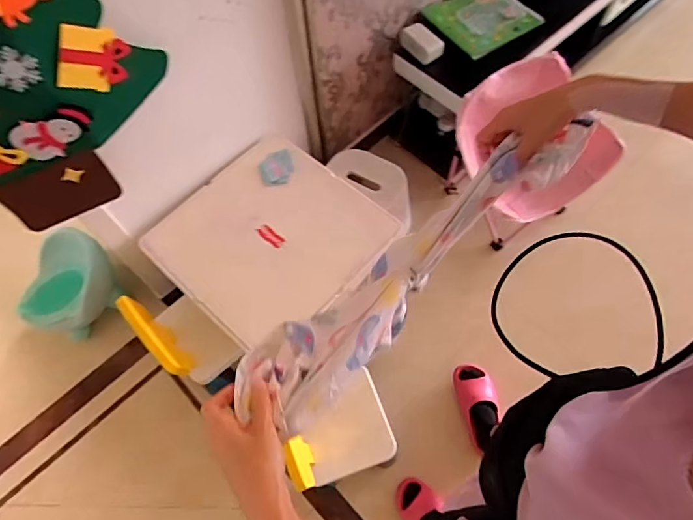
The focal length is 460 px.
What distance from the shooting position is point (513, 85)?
136.7cm

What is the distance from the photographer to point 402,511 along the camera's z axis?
1276mm

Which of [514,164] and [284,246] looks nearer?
[514,164]

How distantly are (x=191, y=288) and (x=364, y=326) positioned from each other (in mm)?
796

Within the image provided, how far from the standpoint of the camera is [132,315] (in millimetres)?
1206

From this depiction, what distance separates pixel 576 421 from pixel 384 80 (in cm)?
144.4

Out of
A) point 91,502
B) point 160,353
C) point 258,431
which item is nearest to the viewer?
point 258,431

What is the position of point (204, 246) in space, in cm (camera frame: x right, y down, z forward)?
(-37.5, -3.5, 122.7)

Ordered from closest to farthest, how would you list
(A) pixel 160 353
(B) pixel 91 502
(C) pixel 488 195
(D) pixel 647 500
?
(D) pixel 647 500 < (C) pixel 488 195 < (A) pixel 160 353 < (B) pixel 91 502

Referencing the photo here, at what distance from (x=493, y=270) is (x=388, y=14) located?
894 millimetres

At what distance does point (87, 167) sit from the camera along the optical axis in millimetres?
1008

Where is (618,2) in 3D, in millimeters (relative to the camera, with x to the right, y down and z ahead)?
(958, -907, 1632)

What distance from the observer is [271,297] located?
121.8 cm

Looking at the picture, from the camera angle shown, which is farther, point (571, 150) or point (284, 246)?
point (284, 246)

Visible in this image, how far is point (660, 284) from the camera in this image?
5.399 ft

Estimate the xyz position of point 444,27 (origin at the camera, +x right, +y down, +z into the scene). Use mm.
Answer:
(298, -705, 1406)

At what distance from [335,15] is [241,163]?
0.478 meters

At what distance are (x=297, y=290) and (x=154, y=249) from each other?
15.57 inches

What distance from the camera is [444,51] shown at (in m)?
1.384

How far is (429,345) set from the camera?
1.558m

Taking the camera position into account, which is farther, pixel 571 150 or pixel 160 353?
pixel 160 353

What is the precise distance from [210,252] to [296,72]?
0.581 m

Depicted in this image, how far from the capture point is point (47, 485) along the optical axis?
4.705 ft
